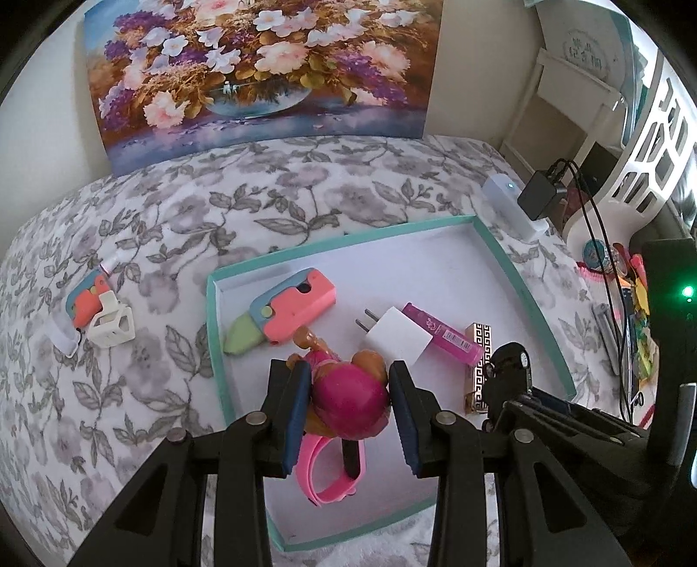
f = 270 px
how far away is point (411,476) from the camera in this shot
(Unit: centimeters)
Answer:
17.1
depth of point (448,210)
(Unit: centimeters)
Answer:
31.5
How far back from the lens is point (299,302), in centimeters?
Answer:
21.1
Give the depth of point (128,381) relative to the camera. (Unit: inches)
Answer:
7.1
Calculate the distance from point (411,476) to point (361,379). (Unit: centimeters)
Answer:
13.2
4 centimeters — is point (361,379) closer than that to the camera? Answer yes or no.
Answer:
no
